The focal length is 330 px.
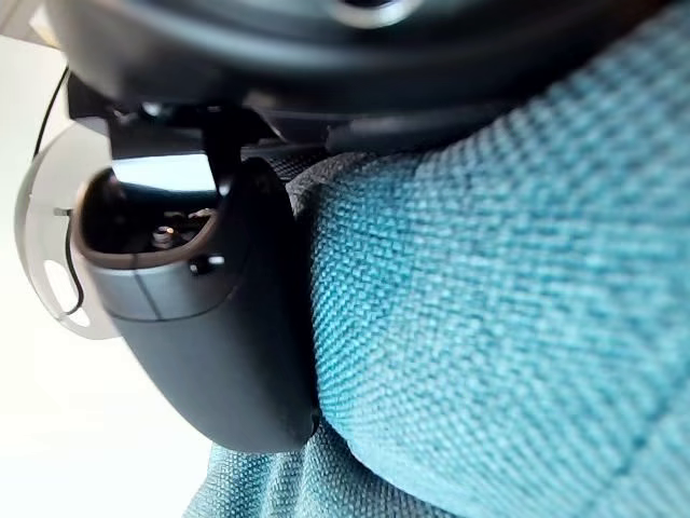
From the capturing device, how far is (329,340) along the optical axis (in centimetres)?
6.3

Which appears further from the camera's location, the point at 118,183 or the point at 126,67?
the point at 118,183

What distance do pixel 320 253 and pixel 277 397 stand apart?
0.03m

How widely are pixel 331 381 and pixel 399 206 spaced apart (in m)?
0.04

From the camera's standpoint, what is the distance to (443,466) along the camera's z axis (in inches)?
2.44

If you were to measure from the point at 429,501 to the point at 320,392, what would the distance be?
37 mm

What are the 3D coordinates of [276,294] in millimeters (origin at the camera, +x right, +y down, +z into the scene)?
(-14, 6, 61)

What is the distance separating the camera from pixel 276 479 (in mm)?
92

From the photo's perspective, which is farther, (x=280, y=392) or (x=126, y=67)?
(x=280, y=392)

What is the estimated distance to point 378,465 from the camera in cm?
7.0

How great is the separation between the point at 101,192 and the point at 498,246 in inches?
3.00

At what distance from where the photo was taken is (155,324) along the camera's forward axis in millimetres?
60

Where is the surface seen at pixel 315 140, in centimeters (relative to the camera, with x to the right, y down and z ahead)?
(-0.8, -2.5, 6.5)

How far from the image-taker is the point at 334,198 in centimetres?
6.4

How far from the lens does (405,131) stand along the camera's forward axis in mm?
65

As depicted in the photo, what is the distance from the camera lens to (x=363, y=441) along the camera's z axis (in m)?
0.07

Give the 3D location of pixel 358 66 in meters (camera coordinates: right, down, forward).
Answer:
(0.001, -0.032, 0.052)

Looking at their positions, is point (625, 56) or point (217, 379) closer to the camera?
point (625, 56)

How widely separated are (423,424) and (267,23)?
6.7 cm

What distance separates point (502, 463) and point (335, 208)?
0.175ft

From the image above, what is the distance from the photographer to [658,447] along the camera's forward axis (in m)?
0.04
